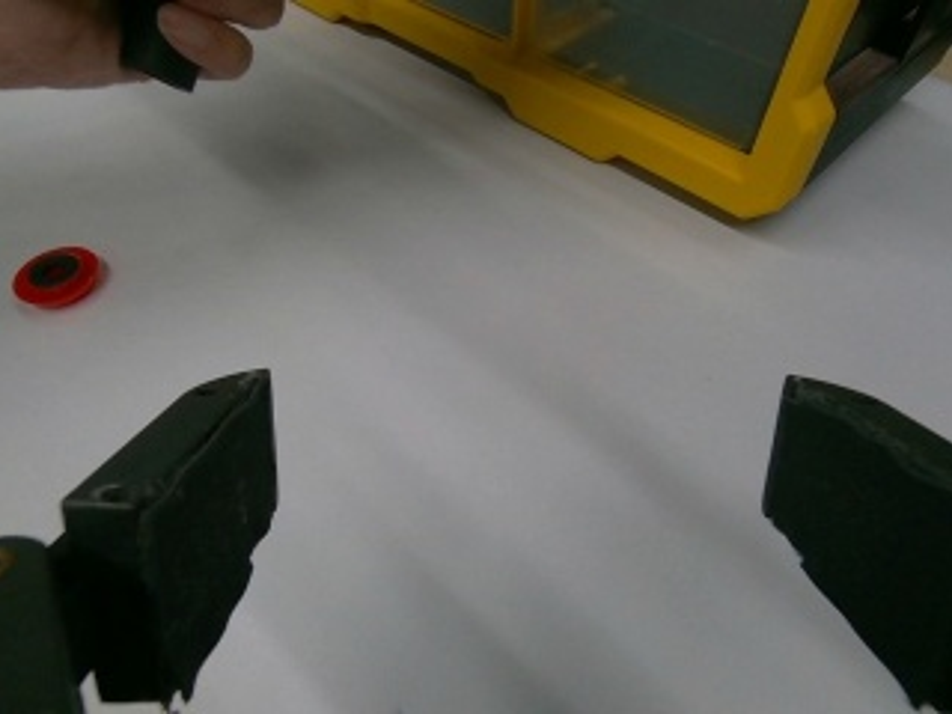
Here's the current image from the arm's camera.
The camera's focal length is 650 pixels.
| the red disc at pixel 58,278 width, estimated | 1.2 inches |
